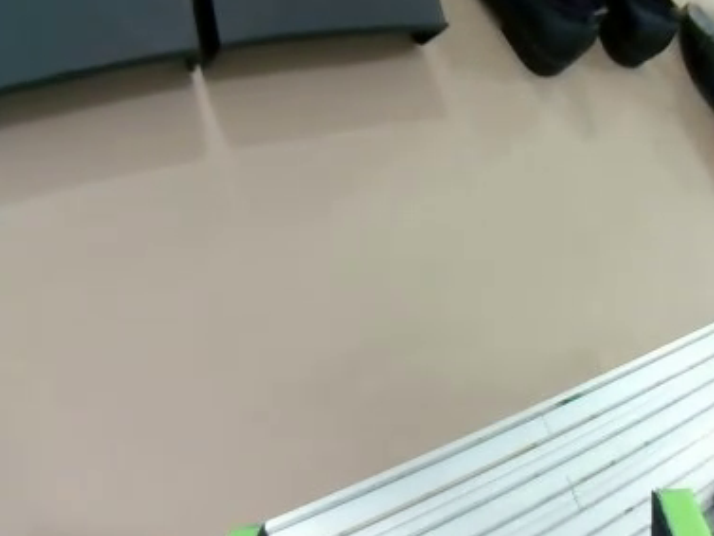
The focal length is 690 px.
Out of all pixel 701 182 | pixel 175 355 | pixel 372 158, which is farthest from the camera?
pixel 701 182

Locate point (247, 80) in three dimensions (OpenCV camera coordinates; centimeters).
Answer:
(-10.0, -16.7, 59.7)

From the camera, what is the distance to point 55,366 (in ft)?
1.538

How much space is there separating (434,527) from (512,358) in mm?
205

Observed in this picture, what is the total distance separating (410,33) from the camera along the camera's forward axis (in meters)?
0.609

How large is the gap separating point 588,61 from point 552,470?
0.471m

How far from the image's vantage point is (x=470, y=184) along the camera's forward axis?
2.076 ft

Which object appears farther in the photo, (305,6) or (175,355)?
(305,6)

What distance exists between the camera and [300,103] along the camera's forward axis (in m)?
0.605

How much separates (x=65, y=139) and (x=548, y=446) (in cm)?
57.8

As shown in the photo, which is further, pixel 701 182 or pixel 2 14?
pixel 701 182

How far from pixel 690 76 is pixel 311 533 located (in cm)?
72.2

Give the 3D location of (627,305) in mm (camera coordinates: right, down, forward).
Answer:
(267, 35, 646)

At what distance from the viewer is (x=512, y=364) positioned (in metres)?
0.583

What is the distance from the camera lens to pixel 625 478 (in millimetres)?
740

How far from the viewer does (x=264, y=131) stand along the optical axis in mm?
585

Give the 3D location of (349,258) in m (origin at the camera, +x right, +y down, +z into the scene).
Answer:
(-0.007, -0.008, 0.569)

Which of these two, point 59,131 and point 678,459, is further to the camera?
point 678,459

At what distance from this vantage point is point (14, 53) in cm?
46.3

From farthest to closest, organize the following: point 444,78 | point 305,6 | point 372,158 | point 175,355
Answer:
point 444,78
point 372,158
point 305,6
point 175,355

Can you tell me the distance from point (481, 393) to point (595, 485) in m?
0.270

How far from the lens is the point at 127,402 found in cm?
47.7

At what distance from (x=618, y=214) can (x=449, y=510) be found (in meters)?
0.354
